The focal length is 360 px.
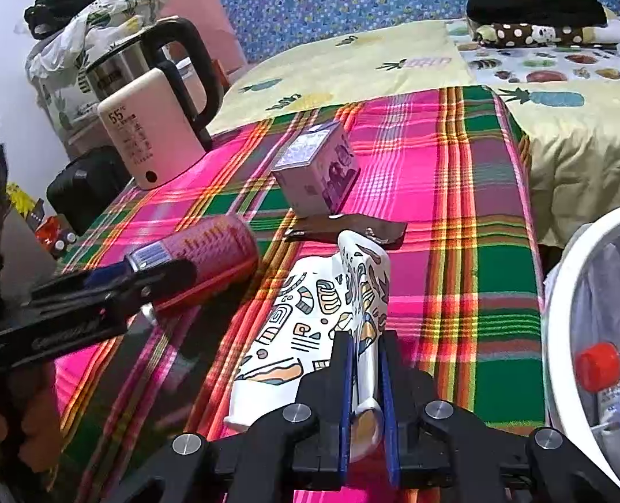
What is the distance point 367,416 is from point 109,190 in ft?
3.695

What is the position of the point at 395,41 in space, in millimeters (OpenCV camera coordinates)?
(268, -711, 1024)

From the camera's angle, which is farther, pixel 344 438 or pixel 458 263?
pixel 458 263

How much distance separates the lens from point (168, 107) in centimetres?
45.1

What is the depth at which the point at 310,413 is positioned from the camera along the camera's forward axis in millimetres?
77

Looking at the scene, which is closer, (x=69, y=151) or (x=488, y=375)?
(x=488, y=375)

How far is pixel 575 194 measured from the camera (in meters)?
0.418

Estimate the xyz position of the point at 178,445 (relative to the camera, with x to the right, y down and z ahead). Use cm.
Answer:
(-3.0, 4.1, 6.6)

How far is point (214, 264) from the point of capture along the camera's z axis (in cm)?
22.3

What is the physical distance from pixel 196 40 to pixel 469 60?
25.78 inches

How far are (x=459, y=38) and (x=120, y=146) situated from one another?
1.030 m

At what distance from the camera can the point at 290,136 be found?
17.48 inches

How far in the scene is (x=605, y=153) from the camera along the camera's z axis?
1.198 feet

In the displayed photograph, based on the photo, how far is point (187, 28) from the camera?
0.391 m

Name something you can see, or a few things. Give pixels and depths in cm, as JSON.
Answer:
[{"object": "white trash bin", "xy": [558, 334], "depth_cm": 13.8}, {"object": "crushed white patterned paper cup", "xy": [310, 322], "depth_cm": 13.5}]

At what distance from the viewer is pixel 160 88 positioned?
430 mm

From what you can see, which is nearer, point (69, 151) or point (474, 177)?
point (474, 177)

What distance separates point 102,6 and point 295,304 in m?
1.205
